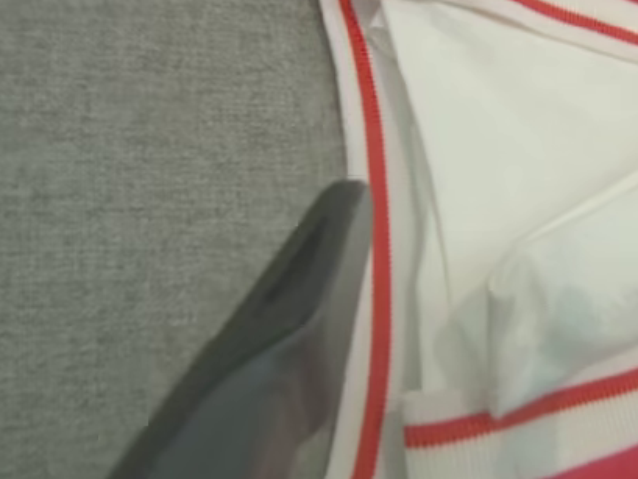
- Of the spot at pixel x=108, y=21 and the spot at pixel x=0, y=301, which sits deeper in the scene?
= spot at pixel x=108, y=21
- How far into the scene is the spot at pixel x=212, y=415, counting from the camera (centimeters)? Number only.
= 7.4
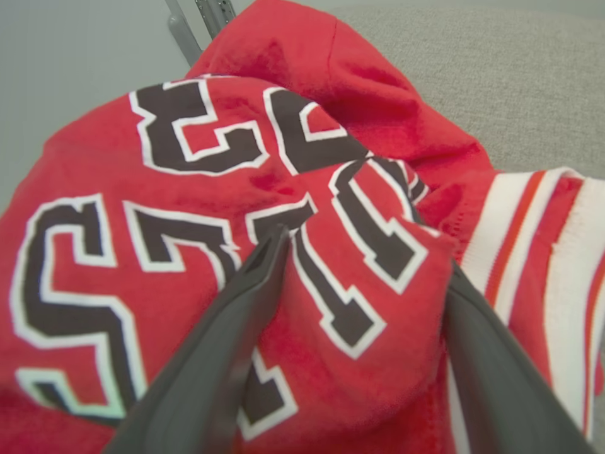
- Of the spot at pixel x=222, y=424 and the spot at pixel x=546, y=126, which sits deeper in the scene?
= spot at pixel x=546, y=126
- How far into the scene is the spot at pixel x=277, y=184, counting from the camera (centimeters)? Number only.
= 11.6
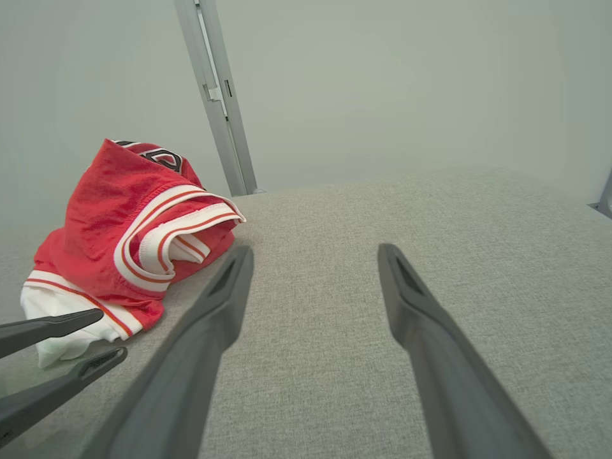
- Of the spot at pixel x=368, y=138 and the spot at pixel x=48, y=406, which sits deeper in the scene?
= spot at pixel x=368, y=138
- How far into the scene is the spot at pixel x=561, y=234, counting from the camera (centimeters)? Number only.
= 31.0
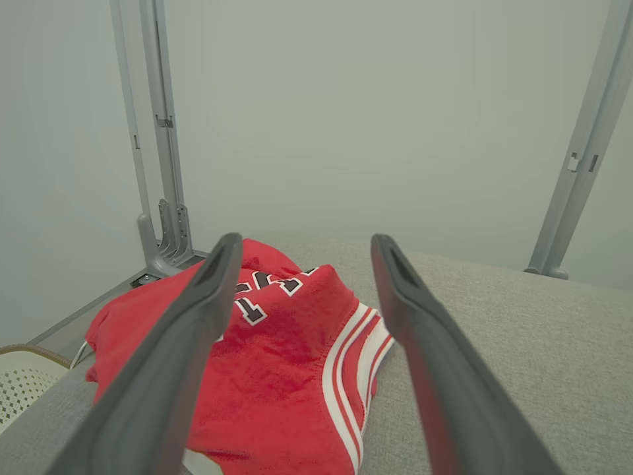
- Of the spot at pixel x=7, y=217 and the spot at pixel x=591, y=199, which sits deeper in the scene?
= spot at pixel x=591, y=199
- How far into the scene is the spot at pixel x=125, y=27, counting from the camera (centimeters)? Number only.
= 71.2
